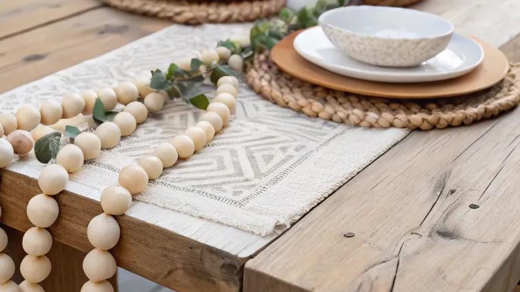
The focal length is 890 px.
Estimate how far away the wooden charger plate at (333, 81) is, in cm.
107.5
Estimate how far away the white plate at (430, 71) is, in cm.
111.7
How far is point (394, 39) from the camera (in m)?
1.104
